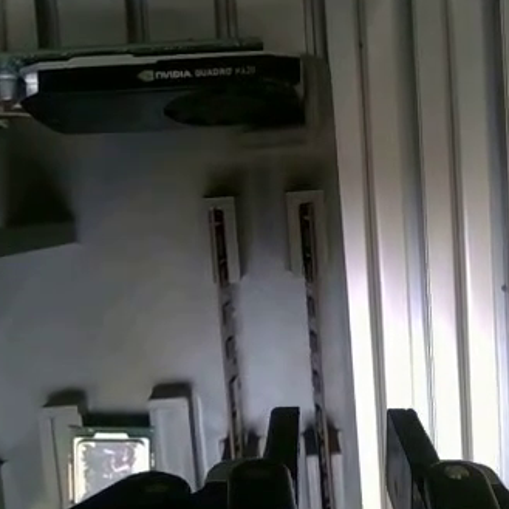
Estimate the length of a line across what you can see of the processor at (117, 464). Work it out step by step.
Actual size ≈ 3.4 cm
Opposite edges: (73, 464), (152, 464)
Apparent size = 152 - 73 = 79 px
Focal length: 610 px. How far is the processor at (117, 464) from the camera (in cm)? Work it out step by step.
Depth = focal length · actual size / apparent size = 610 · 3.4 / 79 = 26.3 cm
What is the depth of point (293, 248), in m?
0.26
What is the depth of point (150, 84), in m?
0.19
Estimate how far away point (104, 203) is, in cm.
26.6
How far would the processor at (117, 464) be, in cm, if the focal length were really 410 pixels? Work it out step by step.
Depth = focal length · actual size / apparent size = 410 · 3.4 / 79 = 17.6 cm
